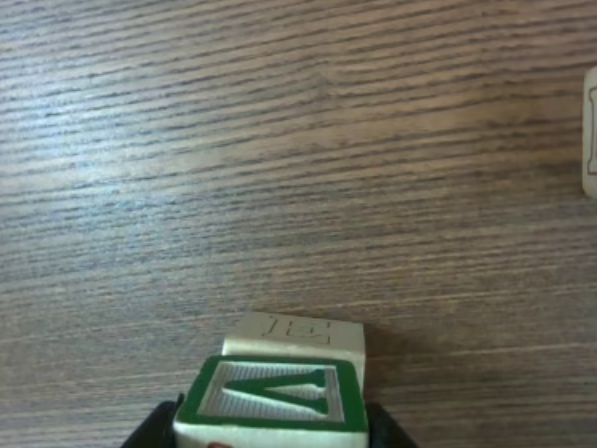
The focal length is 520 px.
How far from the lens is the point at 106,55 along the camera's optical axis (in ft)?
0.459

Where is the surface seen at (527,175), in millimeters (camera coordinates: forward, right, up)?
(129, 55, 12)

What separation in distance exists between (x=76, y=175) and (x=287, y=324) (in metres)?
0.073

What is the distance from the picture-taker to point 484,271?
0.431 ft

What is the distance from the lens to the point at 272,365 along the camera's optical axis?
102mm

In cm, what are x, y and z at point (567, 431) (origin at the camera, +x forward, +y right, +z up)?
(13.2, 6.7, -5.2)

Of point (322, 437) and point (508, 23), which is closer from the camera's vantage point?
point (322, 437)

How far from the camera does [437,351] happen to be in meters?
0.134

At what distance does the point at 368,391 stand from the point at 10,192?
11.5cm

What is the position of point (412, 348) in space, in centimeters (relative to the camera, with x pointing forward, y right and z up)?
(13.5, 2.9, -3.2)

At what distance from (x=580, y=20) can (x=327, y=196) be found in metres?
0.072

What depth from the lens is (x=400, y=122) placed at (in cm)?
13.2

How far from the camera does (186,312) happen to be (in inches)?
5.58

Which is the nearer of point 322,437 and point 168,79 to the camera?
point 322,437

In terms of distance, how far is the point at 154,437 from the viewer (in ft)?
0.245

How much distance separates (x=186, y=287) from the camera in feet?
0.464

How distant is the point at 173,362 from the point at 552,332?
9.9cm

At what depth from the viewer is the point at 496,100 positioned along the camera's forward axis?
0.129 m

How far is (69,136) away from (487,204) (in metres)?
0.113

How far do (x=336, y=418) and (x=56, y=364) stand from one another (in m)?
0.102
